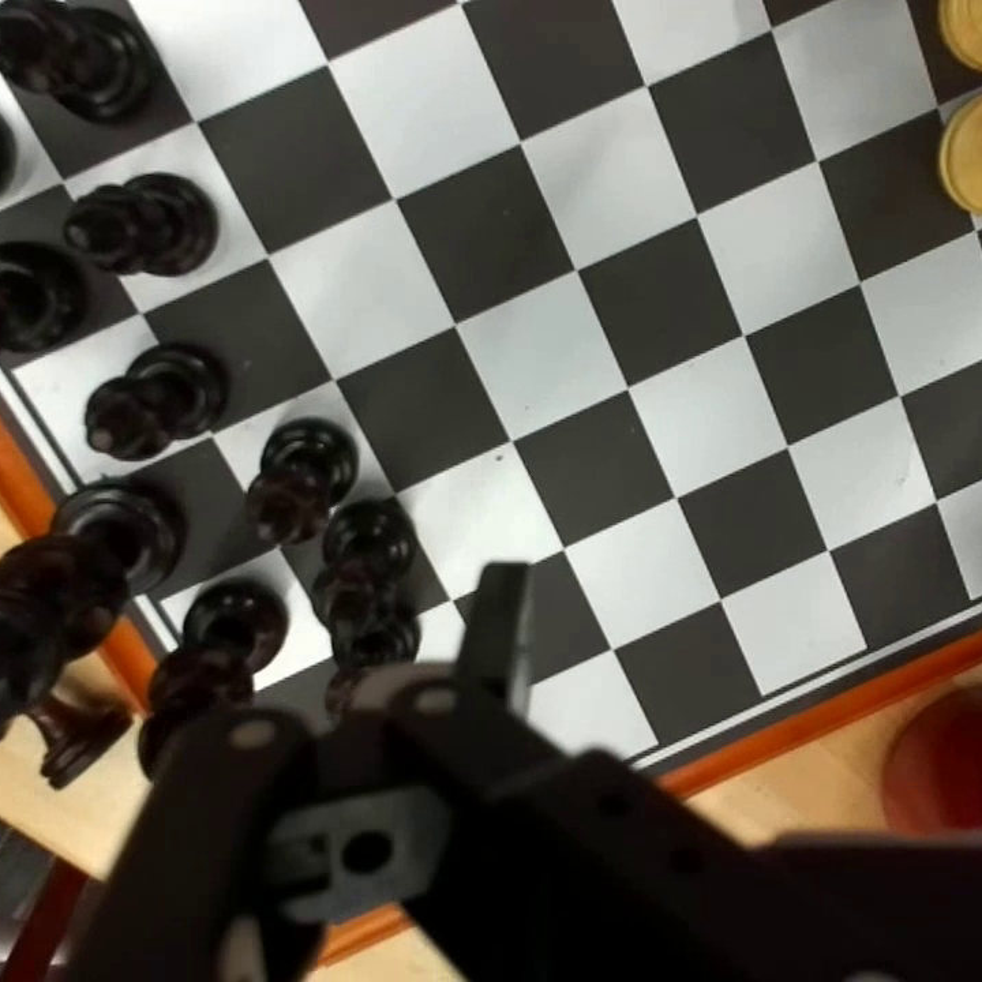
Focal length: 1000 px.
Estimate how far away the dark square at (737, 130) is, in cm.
28.1
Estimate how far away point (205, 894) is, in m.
0.08
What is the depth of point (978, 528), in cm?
33.9
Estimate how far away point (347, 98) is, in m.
0.28
